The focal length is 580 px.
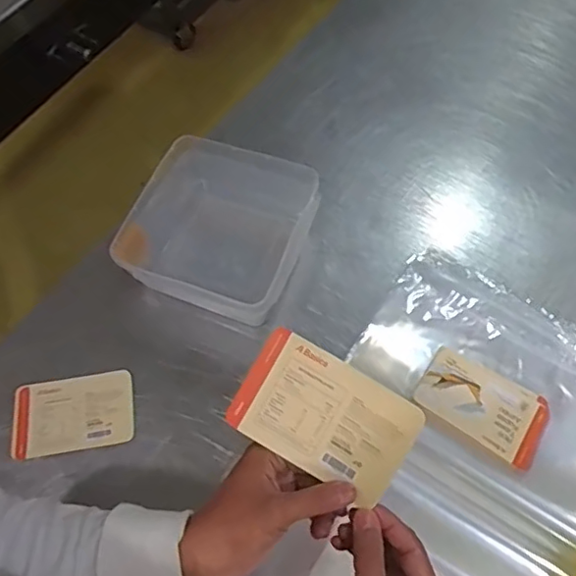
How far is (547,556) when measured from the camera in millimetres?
556

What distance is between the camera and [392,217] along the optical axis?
0.783 meters

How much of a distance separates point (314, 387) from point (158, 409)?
0.282 m

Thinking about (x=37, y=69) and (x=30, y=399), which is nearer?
(x=30, y=399)

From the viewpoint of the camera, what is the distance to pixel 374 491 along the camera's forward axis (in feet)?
1.363

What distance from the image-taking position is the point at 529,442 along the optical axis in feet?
1.976

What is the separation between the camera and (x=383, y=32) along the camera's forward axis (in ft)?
3.278

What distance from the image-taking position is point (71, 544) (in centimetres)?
40.3

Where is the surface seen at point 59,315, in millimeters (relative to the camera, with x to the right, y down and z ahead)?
(-288, 35, 727)

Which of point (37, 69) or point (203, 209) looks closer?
point (203, 209)

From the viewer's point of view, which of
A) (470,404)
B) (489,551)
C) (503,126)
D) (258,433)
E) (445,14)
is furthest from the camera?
(445,14)

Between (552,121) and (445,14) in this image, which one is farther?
(445,14)

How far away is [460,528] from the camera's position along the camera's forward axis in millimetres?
569

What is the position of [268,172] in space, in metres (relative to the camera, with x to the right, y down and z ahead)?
(-0.024, -0.142, 0.709)

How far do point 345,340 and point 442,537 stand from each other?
23.4 cm

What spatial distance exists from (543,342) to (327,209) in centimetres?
32.4

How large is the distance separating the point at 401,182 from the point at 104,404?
19.22 inches

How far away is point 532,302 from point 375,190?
0.255 meters

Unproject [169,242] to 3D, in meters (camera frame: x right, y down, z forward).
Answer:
(-0.151, -0.058, 0.737)

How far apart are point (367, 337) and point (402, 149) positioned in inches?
12.52

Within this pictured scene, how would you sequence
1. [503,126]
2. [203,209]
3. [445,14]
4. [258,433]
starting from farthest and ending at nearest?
[445,14], [503,126], [203,209], [258,433]

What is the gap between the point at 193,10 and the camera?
2095 mm

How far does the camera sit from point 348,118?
0.880 meters
